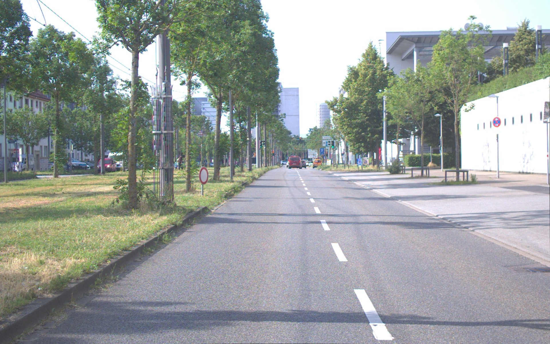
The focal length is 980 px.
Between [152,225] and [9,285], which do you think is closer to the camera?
[9,285]

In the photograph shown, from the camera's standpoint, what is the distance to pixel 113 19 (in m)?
22.4

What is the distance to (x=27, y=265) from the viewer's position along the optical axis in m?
11.1

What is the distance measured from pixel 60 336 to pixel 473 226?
14.1 m

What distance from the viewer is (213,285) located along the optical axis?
36.7 ft

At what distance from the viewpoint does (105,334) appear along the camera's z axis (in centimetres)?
823

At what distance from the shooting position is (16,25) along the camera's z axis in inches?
1917

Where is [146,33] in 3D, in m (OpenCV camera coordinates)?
(-2.87, -3.04, 22.32)

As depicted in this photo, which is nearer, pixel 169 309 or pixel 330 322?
pixel 330 322

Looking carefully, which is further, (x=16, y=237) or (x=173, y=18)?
(x=173, y=18)

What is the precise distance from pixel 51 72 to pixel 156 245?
4562cm

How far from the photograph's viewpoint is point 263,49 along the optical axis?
4556 centimetres

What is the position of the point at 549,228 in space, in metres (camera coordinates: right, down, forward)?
(5.45, 1.16, 19.36)

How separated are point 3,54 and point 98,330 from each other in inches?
1624

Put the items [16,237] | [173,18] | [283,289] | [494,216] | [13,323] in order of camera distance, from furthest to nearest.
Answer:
[494,216]
[173,18]
[16,237]
[283,289]
[13,323]

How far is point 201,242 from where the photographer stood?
16.6 m

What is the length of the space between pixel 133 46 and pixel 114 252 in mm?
10343

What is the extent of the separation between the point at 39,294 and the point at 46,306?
49 centimetres

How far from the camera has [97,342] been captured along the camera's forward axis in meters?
7.88

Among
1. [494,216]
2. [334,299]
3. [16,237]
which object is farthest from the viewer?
[494,216]

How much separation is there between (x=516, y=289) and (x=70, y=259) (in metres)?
5.37

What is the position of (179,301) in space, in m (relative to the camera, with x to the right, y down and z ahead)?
(-0.96, 1.34, 9.99)

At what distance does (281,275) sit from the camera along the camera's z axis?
12.3 m
